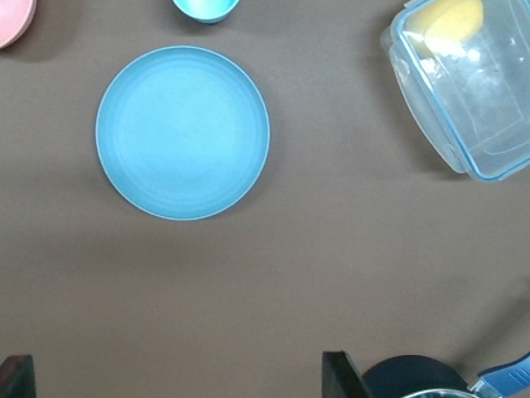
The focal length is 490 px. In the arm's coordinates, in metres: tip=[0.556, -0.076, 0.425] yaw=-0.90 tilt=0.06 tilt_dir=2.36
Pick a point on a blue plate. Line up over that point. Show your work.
Blue plate: at (182, 132)
Going straight down, the gripper lands at: (219, 188)
Offset right in the picture ≈ -0.044 m
Offset up in the picture ≈ 0.067 m
Picture right, in the arm's axes = (cos(yaw), sin(yaw)) = (cos(-0.90), sin(-0.90)) = (0.622, -0.783)
Picture up, in the arm's axes = (-sin(yaw), cos(yaw)) = (0.783, 0.622)
Move = offset right × picture right + offset up × picture up = -0.044 × (0.622, -0.783) + 0.067 × (0.783, 0.622) = (0.025, 0.076) m
Goal = tip + move = (0.556, -0.076) + (0.025, 0.076) = (0.581, 0.000) m
Length of the move = √(0.025² + 0.076²) = 0.080 m
Lined up to begin with (within 0.02 m)? 0.080 ≥ 0.02, so no
